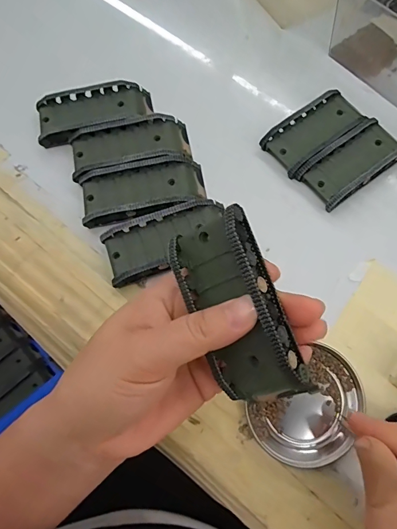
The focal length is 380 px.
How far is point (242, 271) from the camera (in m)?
0.180
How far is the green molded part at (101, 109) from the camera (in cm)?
33.7
